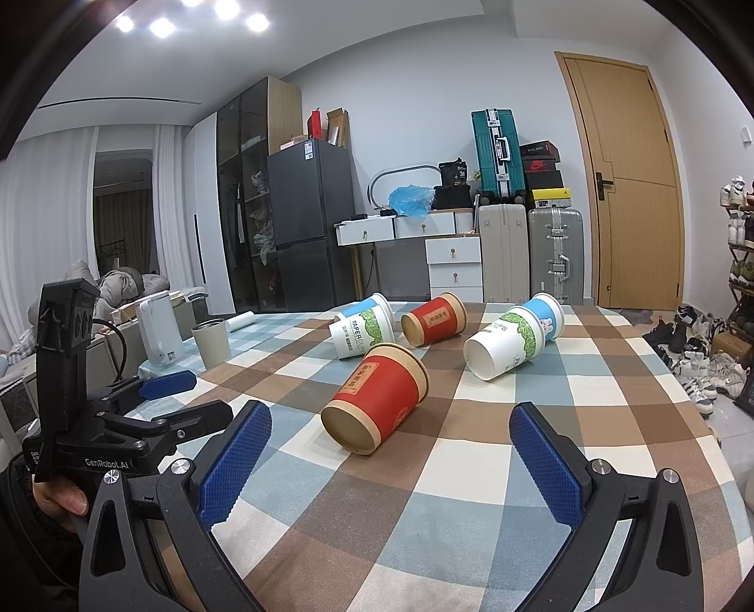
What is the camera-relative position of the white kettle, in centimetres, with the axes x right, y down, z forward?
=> -71.5, 0.1, 68.0
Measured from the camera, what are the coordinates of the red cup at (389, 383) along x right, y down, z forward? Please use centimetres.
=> -0.1, 4.8, 23.9
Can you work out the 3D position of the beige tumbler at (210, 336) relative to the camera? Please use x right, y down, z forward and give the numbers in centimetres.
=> -40.4, 2.5, 56.0
